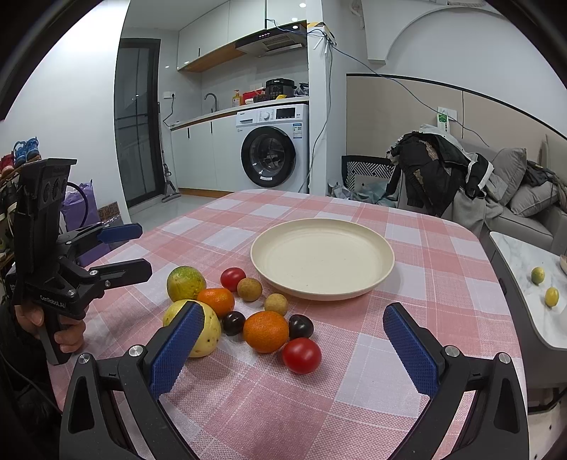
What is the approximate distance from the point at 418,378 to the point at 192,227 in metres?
0.47

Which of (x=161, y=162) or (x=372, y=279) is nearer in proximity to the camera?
(x=372, y=279)

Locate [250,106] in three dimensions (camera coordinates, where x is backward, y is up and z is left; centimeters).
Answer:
(-161.6, 122.5, 37.7)

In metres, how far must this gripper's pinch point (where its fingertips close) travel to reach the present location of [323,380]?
0.09

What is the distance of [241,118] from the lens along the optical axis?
1.65 metres

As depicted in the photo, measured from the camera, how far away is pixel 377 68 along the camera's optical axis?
165.9 cm

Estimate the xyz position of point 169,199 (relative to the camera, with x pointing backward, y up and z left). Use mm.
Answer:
(-2563, 621, 1676)

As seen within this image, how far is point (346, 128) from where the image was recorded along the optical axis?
2.05 m

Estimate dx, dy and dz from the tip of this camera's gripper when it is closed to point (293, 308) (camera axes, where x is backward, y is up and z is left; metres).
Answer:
(-0.109, -0.035, 0.000)

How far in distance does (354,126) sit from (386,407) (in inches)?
97.14

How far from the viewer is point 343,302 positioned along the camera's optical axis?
243mm

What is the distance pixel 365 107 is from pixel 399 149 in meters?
1.13

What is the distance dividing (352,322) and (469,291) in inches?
7.67

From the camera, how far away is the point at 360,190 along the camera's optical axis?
2098 mm

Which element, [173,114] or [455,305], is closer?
[455,305]

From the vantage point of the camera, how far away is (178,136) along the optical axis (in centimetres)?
225.3

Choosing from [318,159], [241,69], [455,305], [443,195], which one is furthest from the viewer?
[241,69]

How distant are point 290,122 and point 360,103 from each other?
105.0cm

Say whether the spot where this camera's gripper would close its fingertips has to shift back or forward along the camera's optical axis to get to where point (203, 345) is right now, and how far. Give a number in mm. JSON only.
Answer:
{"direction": "forward", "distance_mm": 28}

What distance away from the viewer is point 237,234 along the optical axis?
0.41m

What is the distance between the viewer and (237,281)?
10.14 inches

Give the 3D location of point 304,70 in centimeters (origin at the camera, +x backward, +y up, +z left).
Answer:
(-191.4, 201.4, -13.5)

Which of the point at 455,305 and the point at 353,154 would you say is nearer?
the point at 455,305

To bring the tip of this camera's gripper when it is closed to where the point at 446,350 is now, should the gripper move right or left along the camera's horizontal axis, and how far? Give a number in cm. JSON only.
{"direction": "right", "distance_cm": 5.8}

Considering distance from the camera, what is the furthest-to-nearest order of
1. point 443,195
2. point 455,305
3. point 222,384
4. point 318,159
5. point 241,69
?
point 241,69 > point 318,159 > point 443,195 > point 455,305 > point 222,384

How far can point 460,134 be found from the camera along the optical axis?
5.180 ft

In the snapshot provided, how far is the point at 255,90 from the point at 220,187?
1.37m
